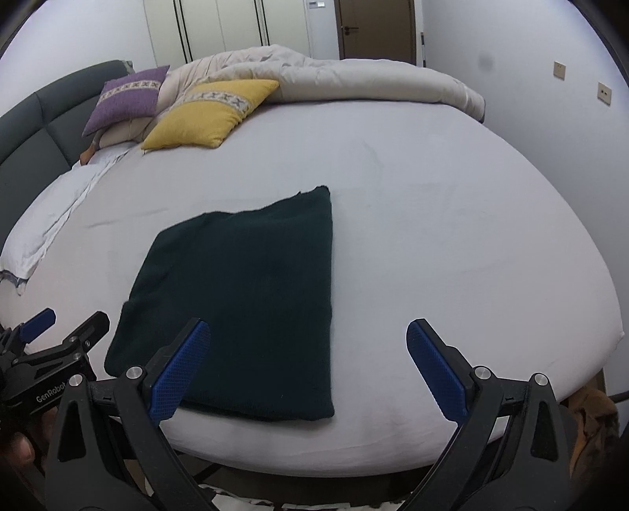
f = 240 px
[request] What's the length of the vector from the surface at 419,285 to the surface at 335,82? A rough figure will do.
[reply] approximately 74 cm
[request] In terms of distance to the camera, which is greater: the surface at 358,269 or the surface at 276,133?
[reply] the surface at 276,133
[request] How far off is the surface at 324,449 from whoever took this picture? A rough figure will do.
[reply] approximately 15 cm
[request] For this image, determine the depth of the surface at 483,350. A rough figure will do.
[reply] approximately 18 cm
